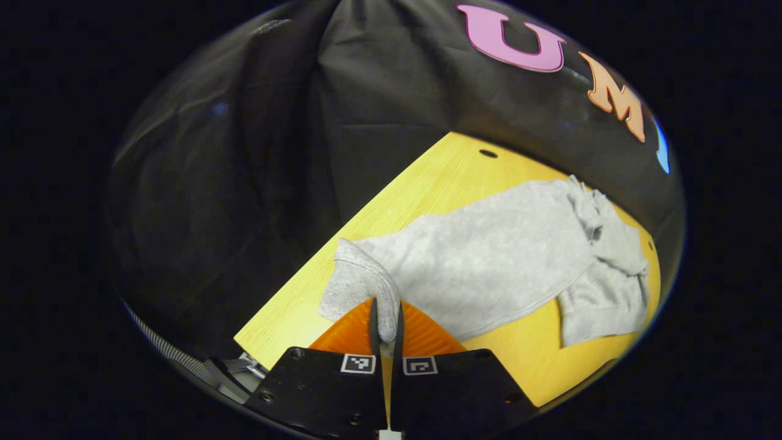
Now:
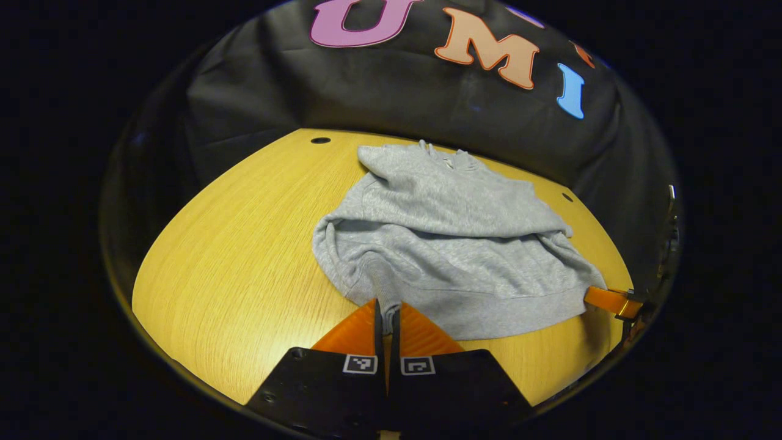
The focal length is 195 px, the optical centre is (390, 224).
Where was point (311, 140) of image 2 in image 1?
[479, 151]
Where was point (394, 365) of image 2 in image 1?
on the gripper
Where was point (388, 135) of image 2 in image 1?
[541, 162]
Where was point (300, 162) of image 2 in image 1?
[497, 179]
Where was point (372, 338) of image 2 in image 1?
on the gripper
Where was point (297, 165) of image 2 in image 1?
[496, 181]
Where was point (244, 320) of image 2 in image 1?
[523, 350]
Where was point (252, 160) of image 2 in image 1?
[436, 160]
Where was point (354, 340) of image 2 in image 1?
on the gripper
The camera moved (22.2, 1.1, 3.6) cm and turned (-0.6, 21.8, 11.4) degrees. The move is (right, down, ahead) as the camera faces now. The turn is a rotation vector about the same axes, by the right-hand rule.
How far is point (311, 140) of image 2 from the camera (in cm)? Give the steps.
Match in image 1: (479, 151)
Lens distortion: too large to triangulate
Estimated depth ≈ 43.7 cm
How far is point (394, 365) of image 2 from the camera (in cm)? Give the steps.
Match in image 1: it moves with the camera, so can't triangulate
Estimated depth ≈ 6.6 cm
